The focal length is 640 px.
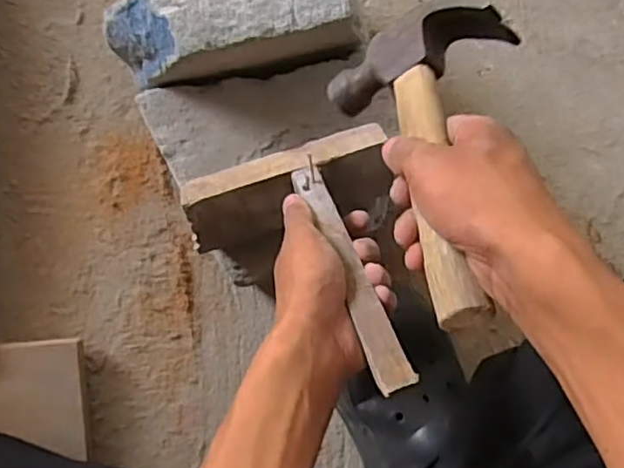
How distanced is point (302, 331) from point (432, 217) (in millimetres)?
116

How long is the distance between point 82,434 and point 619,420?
1.604 feet

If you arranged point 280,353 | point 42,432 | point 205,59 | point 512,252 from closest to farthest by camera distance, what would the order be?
point 512,252 < point 280,353 < point 205,59 < point 42,432

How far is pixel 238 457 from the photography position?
0.344m

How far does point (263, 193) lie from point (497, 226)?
0.252m

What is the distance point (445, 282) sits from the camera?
0.317m

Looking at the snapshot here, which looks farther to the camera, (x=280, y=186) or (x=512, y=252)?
(x=280, y=186)

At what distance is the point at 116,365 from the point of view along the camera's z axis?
24.31 inches

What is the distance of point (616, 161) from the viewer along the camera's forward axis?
0.617 meters

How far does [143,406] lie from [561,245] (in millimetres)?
469

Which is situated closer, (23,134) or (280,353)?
(280,353)

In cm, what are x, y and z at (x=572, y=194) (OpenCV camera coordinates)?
(25.4, -3.8, 61.9)

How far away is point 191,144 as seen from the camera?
0.544m

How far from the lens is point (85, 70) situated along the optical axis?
1.987ft

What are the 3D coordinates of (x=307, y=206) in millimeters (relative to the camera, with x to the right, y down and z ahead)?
(-3, -19, 455)

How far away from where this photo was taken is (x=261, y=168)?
503 mm

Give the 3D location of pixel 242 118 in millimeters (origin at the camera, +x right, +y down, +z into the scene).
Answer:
(-59, -99, 543)

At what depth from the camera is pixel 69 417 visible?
1.941ft

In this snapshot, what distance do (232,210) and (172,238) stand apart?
0.135 metres

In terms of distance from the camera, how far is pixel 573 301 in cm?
26.3

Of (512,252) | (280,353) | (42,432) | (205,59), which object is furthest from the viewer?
(42,432)

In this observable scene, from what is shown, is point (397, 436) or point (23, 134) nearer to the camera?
point (397, 436)

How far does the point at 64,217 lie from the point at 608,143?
1.742 feet
